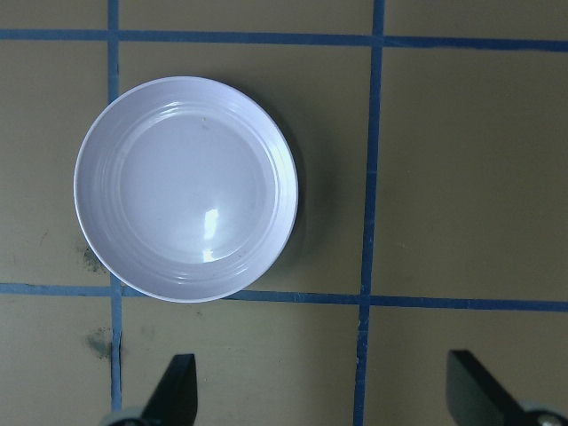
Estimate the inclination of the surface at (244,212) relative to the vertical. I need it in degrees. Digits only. 89
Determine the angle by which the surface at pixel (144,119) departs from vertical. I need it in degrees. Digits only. 60
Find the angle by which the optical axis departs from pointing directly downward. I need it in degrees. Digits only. 6
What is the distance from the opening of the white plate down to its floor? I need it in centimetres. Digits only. 2.2
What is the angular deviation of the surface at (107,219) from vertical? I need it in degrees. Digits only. 57
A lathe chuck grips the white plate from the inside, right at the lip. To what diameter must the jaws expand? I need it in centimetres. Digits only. 19.1
